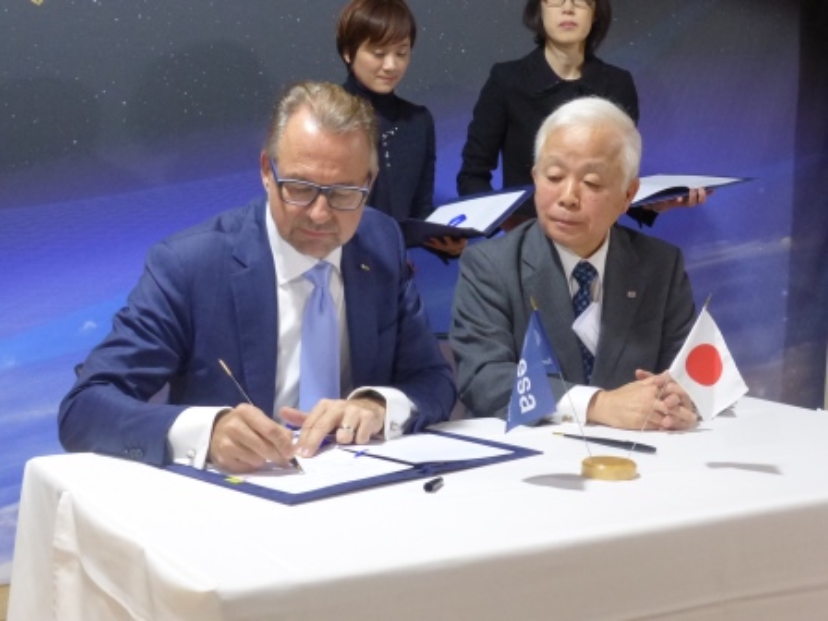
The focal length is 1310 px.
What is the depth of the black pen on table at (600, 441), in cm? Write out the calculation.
Edges: (554, 432), (656, 450)
Actual size ≈ 19.7 cm
Size in the image = √((656 − 554)² + (450 − 432)²) = 104 px
Depth = focal length × actual size ÷ size in the image = 1310 × 19.7 ÷ 104 = 248.1 cm
